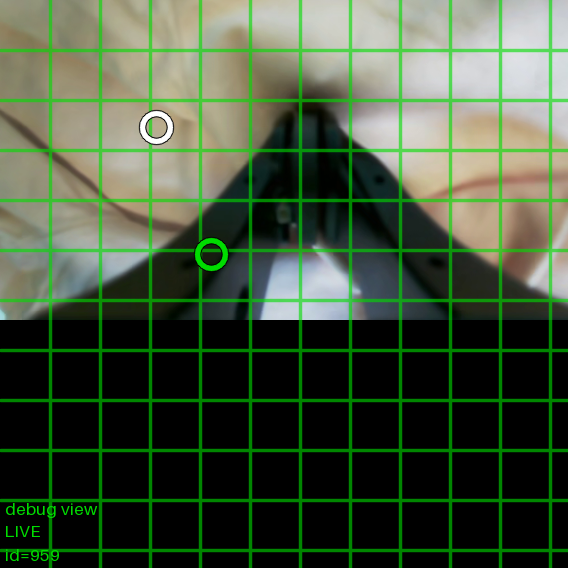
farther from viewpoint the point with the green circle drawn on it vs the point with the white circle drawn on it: point with the white circle drawn on it
